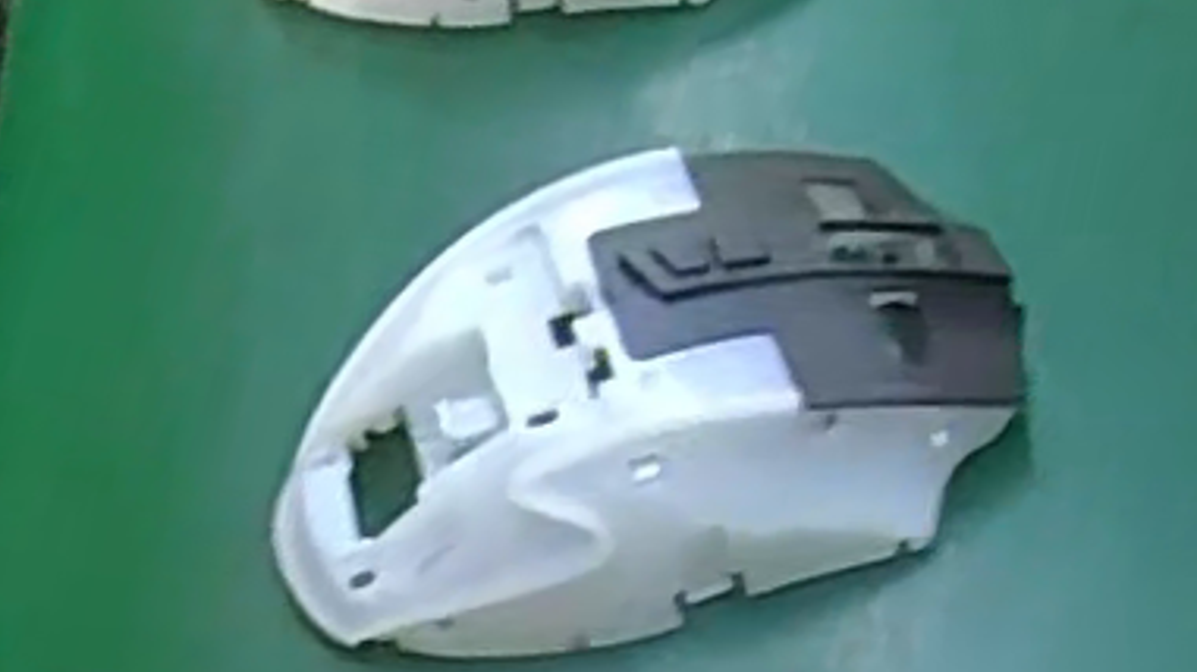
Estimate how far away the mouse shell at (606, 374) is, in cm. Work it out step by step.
Endpoints: (273, 521), (1013, 276)
Real span ≈ 11.8 cm
Span in the image = √((1013 − 273)² + (521 − 276)²) = 780 px
Focal length ≈ 1850 px
Distance from the camera = focal length × real span / span in the image = 1850 × 11.8 / 780 = 28.0 cm
